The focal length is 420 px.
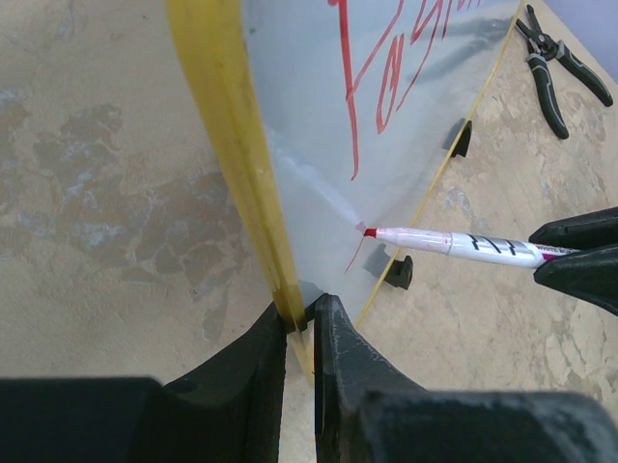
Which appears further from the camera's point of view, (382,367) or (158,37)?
(158,37)

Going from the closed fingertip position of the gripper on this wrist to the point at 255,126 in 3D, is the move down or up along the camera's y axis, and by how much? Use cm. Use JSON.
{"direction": "up", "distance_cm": 4.3}

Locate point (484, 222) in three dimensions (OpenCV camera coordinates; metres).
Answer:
(0.163, -0.008, 0.378)

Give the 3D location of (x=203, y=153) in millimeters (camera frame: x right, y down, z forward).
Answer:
(-75, -55, 301)

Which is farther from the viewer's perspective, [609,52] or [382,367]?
[609,52]

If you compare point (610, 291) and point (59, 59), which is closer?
point (610, 291)

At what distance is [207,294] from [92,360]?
7.4cm

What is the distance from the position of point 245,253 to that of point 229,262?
0.013 metres

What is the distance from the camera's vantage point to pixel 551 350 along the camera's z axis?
1.194 feet

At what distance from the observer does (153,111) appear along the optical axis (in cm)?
29.7

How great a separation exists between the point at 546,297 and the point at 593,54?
16.36 inches

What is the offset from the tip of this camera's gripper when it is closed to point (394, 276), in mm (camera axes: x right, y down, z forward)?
(66, 9, 165)

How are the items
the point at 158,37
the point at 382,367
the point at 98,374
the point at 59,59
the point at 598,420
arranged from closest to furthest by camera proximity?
1. the point at 598,420
2. the point at 382,367
3. the point at 98,374
4. the point at 59,59
5. the point at 158,37

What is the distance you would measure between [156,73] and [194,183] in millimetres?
88

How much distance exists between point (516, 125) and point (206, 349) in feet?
1.253

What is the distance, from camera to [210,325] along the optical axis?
0.269 meters

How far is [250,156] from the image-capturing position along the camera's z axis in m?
0.072

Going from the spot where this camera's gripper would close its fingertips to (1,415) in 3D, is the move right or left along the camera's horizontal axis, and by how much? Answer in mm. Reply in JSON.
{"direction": "left", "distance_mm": 24}

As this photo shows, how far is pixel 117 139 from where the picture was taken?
28.2cm

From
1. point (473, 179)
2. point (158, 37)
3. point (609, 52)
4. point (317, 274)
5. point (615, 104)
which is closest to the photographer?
point (317, 274)

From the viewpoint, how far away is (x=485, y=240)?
0.525 ft

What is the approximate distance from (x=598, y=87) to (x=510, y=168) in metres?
0.216

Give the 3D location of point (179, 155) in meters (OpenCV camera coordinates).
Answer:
(-0.090, -0.053, 0.294)

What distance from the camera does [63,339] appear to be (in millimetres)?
240

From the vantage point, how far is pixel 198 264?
0.278 metres

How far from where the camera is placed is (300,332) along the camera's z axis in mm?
136

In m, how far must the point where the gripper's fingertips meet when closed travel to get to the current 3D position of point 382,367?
0.064
